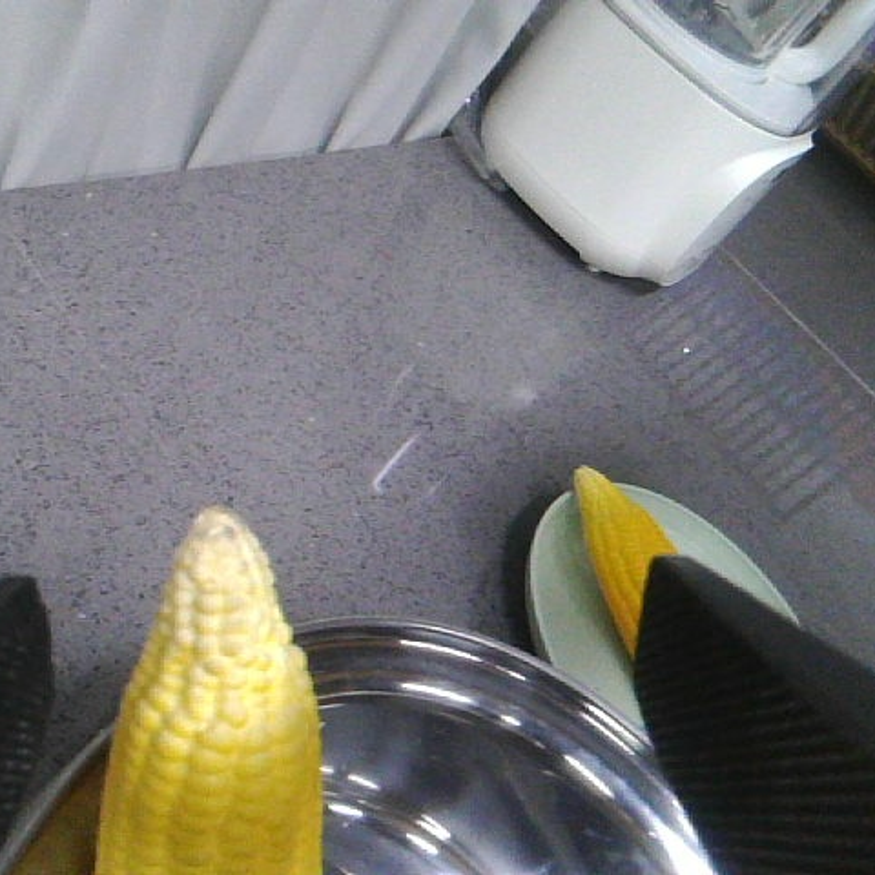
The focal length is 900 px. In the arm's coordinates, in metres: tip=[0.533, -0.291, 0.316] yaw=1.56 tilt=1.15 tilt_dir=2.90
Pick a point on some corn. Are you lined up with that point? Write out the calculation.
Corn: pixel (214, 779)
Going straight down, the gripper lands at: (195, 748)
Error right in the picture ≈ 0.005 m
Error up in the picture ≈ -0.003 m
Picture right, in the arm's axes = (cos(yaw), sin(yaw)) = (cos(1.56), sin(1.56)) = (0.011, 1.000)
Picture up, in the arm's axes = (-sin(yaw), cos(yaw)) = (-1.000, 0.011)
Move = error right × picture right + error up × picture up = 0.005 × (0.011, 1.000) + (-0.003) × (-1.000, 0.011) = (0.003, 0.005) m
New position = tip + move = (0.533, -0.291) + (0.003, 0.005) = (0.536, -0.286) m
Length of the move = √(0.003² + 0.005²) = 0.006 m
Lined up (within 0.02 m)? 0.006 < 0.02, so yes
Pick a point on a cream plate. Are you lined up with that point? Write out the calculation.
Cream plate: pixel (575, 637)
Going straight down, the gripper lands at: (195, 748)
Error right in the picture ≈ 0.251 m
Error up in the picture ≈ 0.148 m
Picture right, in the arm's axes = (cos(yaw), sin(yaw)) = (cos(1.56), sin(1.56)) = (0.011, 1.000)
Picture up, in the arm's axes = (-sin(yaw), cos(yaw)) = (-1.000, 0.011)
Move = error right × picture right + error up × picture up = 0.251 × (0.011, 1.000) + 0.148 × (-1.000, 0.011) = (-0.145, 0.253) m
New position = tip + move = (0.533, -0.291) + (-0.145, 0.253) = (0.388, -0.038) m
Length of the move = √((-0.145)² + 0.253²) = 0.292 m
Lined up (within 0.02 m)? 0.292 ≥ 0.02, so no
